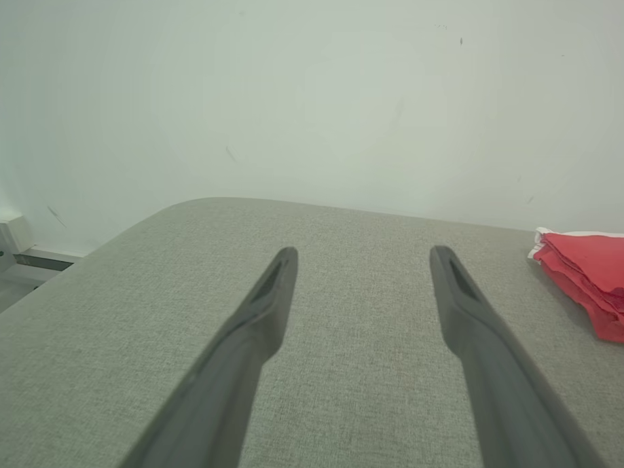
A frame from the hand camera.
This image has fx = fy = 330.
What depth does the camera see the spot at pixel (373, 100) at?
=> 58.4 centimetres.
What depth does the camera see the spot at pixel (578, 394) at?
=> 20.3 centimetres.
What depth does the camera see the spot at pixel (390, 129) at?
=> 59.5 centimetres.
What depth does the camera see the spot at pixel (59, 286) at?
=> 35.3 centimetres.
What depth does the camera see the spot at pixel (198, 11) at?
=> 60.0 centimetres.
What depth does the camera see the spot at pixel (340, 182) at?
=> 65.9 centimetres.
